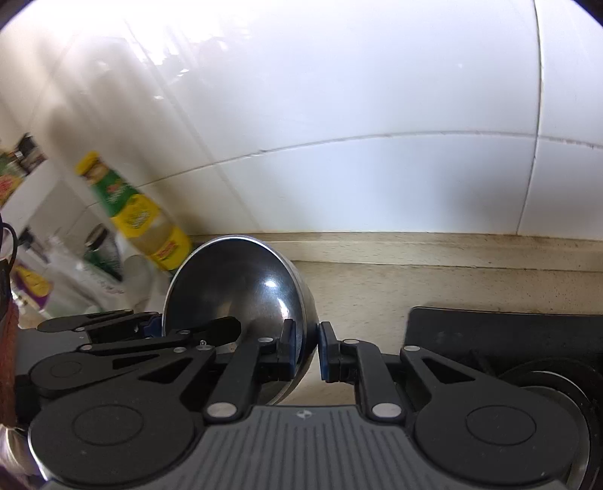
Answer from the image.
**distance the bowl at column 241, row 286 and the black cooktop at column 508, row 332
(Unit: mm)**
~260 millimeters

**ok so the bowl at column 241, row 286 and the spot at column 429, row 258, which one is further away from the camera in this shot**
the spot at column 429, row 258

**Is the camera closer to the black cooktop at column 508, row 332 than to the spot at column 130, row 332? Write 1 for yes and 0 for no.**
0

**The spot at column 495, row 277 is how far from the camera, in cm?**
~26.9 centimeters

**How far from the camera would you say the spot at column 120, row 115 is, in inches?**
~10.1 inches

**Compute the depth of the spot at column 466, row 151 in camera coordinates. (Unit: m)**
~0.195 meters

